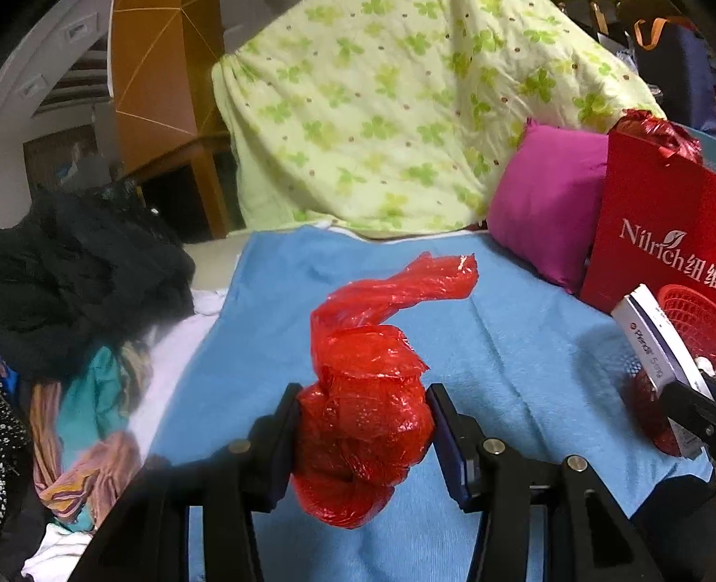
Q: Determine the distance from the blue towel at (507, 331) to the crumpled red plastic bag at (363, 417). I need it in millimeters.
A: ~406 millimeters
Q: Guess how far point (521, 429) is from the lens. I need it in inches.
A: 11 inches.
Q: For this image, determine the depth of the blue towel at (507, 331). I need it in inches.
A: Depth: 16 inches.
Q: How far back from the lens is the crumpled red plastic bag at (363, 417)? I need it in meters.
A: About 0.08 meters.
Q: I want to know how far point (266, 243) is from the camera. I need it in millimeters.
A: 735 millimeters, roughly.
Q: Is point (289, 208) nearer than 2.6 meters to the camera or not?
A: Yes
